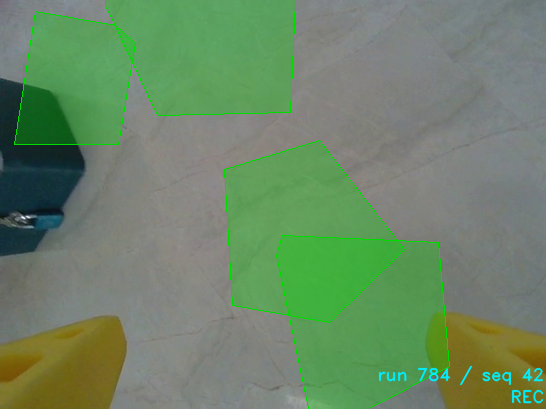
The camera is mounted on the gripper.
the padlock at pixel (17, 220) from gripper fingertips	36.5cm
